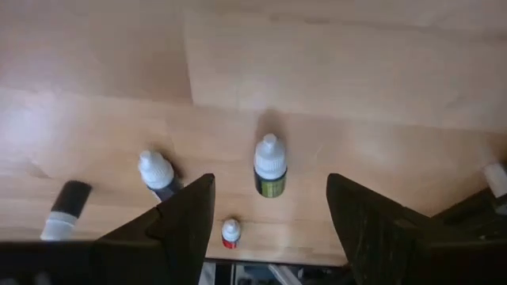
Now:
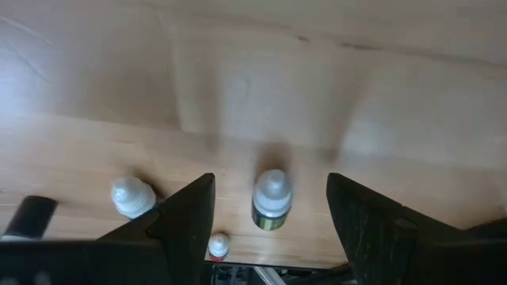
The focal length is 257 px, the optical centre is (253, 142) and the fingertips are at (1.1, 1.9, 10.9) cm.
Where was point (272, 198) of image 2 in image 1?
[269, 157]
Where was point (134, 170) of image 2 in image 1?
[155, 146]
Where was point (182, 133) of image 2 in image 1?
[193, 107]
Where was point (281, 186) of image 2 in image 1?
[274, 145]
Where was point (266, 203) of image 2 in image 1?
[265, 165]
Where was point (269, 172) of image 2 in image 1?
[266, 136]
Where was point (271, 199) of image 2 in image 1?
[268, 159]
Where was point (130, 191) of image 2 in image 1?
[153, 162]
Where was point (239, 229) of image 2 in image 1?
[248, 214]
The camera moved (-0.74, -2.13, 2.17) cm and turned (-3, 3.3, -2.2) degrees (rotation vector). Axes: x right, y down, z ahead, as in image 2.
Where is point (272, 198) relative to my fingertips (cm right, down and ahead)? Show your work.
Match in image 1: (269, 157)
Lens distortion: small
With the camera's turn undone = (269, 157) rotated by (3, -3.3, 2.2) degrees = (254, 144)
Shift in y = 144 − 198 = -54 px
Pixels from centre = 144 − 142 = 2 px
Depth = (focal length × move down − pixels from centre × move ahead) / shift = (257 × (-2.13) − 2 × 2.17) / (-54) = (-547.41 − 4.34) / (-54) = -551.75 / (-54) = 10.2 cm
Right of the camera = (x − centre x) × depth / focal length = (272 − 253) × 10.2 / 257 = 0.8 cm
Down from the camera = (y − centre y) × depth / focal length = (198 − 142) × 10.2 / 257 = 2.2 cm
From the fingertips = (right, down, depth) − fingertips = (0.8, 2.2, 10.2) − (1.1, 1.9, 10.9) = (-0.3, 0.3, -0.7) cm
Between the fingers? yes
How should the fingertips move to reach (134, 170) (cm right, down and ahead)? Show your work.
Match in image 1: (155, 146)
Lens distortion: small
With the camera's turn undone = (155, 146) rotated by (3, -3.3, 2.2) degrees = (138, 128)
Shift in y = 128 − 170 = -42 px
Pixels from centre = 128 − 142 = -14 px
Depth = (focal length × move down − pixels from centre × move ahead) / shift = (257 × (-2.13) − (-14) × 2.17) / (-42) = (-547.41 − (-30.38)) / (-42) = -517.03 / (-42) = 12.3 cm
Right of the camera = (x − centre x) × depth / focal length = (134 − 253) × 12.3 / 257 = -5.7 cm
Down from the camera = (y − centre y) × depth / focal length = (170 − 142) × 12.3 / 257 = 1.3 cm
From the fingertips = (right, down, depth) − fingertips = (-5.7, 1.3, 12.3) − (1.1, 1.9, 10.9) = (-6.8, -0.6, 1.4) cm
Between the fingers? no
